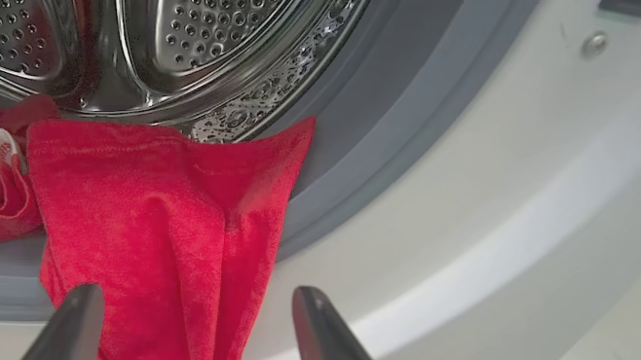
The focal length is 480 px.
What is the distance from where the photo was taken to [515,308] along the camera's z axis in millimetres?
235

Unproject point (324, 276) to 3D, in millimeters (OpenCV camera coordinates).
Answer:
(2, 43, 214)

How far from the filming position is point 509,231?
8.43 inches

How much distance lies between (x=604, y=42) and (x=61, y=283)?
202 mm

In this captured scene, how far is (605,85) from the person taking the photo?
0.610 ft

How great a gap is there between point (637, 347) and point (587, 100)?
72.3 centimetres

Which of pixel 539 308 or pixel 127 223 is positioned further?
pixel 539 308

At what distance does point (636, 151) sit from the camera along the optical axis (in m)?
0.195

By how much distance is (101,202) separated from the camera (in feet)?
0.550

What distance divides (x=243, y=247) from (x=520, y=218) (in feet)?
0.372

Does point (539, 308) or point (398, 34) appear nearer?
point (398, 34)

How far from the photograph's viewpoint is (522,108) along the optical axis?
185 mm

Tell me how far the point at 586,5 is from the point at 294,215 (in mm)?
111

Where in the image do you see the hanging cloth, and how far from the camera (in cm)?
(168, 269), 16.9 cm

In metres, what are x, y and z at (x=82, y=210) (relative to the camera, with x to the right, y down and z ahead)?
(-0.088, 0.011, 0.166)

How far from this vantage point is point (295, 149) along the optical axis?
0.186 m

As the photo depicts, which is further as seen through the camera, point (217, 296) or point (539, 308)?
point (539, 308)

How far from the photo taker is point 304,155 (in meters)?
0.186
